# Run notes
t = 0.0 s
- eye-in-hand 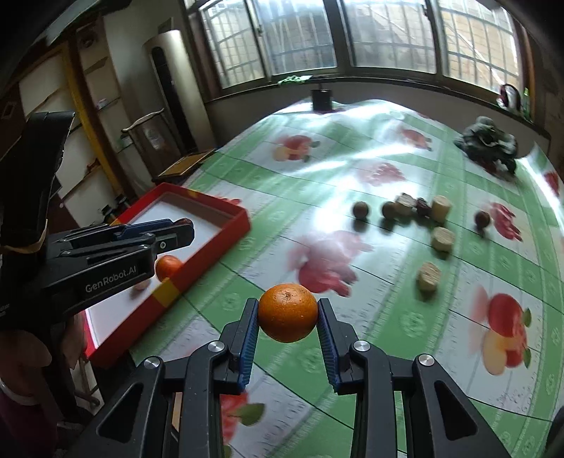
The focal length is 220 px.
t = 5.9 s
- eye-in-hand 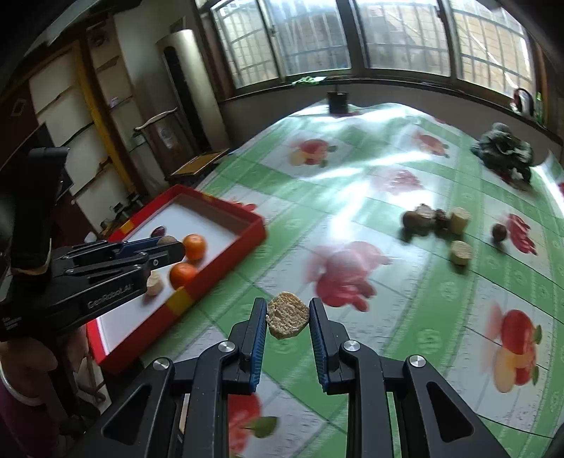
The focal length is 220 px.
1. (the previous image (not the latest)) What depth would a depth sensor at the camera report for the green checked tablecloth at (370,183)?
0.300 m
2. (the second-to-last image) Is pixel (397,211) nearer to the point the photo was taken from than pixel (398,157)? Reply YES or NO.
YES
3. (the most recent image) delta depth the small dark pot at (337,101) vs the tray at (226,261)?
0.212 m
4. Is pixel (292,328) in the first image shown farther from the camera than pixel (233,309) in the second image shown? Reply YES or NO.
NO
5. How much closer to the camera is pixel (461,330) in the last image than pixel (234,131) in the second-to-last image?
1.619 m
